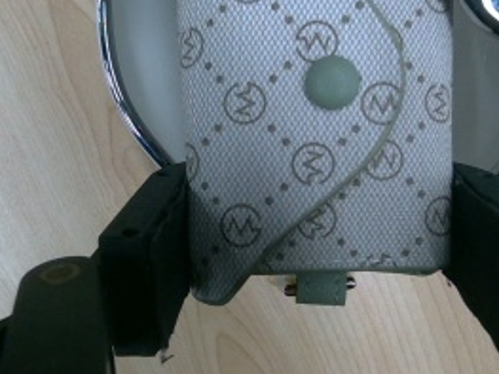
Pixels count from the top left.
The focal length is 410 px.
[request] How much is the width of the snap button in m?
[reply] About 0.010 meters
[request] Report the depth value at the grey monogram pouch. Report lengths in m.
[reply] About 0.078 meters
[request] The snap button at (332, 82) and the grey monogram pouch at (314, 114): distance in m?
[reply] About 0.007 meters
